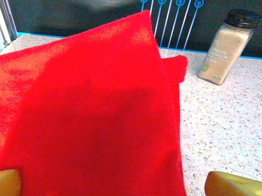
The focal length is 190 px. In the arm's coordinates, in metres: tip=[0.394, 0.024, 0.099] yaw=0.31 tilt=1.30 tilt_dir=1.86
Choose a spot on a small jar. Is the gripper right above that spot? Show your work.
Small jar: at (229, 45)
Spot straight below the gripper: (112, 181)
Gap right in the picture ≈ 0.170 m
Gap up in the picture ≈ 0.223 m
Picture right, in the arm's axes = (cos(yaw), sin(yaw)) = (cos(0.31), sin(0.31)) = (0.952, 0.305)
Picture up, in the arm's axes = (-sin(yaw), cos(yaw)) = (-0.305, 0.952)
Move = gap right · picture right + gap up · picture up = 0.170 · (0.952, 0.305) + 0.223 · (-0.305, 0.952) = (0.094, 0.264) m
Goal = tip + move = (0.394, 0.024) + (0.094, 0.264) = (0.488, 0.288) m
Distance to move = √(0.094² + 0.264²) = 0.280 m
Lined up (within 0.02 m)? 0.280 ≥ 0.02, so no
